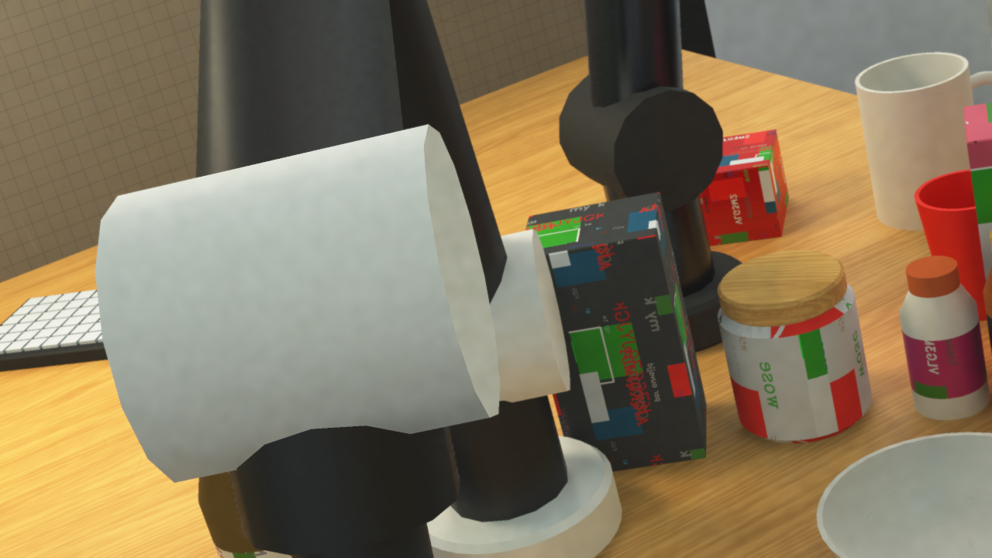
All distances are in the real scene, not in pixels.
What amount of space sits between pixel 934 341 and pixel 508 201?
24.06 inches

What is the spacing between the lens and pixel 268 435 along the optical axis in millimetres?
486

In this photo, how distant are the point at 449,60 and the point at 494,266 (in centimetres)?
96.5

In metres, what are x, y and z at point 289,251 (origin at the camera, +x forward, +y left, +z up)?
(0.470, 0.060, 0.008)

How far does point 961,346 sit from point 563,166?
25.62 inches

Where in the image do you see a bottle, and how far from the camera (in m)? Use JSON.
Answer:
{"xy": [942, 342], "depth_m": 0.953}

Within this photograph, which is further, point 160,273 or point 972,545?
point 972,545

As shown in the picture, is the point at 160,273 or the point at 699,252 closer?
the point at 160,273

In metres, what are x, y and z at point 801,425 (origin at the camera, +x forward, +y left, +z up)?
(0.979, -0.186, -0.089)

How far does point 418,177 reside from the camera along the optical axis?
47.3 centimetres

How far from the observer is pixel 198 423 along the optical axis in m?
0.48

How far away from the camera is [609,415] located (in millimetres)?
999

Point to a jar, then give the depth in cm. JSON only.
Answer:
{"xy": [793, 346], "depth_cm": 95.8}

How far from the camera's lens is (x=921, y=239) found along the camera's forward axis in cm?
121.0

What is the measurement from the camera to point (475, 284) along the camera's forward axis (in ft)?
1.73

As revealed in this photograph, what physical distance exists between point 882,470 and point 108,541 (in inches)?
20.71

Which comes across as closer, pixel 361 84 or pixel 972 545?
pixel 361 84

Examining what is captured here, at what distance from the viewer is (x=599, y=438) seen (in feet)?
3.30

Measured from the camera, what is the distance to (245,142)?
521 mm
